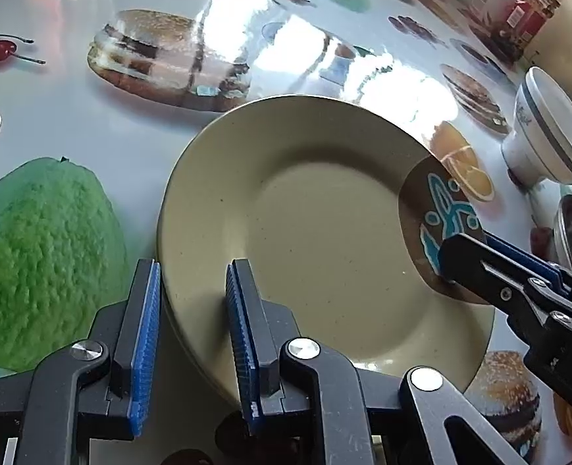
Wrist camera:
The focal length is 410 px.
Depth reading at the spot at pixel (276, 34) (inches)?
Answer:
about 10.3 inches
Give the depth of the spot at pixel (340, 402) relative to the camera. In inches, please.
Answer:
about 2.8 inches
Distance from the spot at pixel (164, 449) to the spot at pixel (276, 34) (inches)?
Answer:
about 10.2 inches
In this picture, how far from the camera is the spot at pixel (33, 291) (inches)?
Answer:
about 4.9 inches
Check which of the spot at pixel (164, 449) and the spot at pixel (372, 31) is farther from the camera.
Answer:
the spot at pixel (372, 31)
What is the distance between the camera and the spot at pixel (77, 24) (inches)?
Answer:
about 7.4 inches
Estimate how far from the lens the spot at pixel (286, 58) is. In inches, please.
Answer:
about 10.0 inches
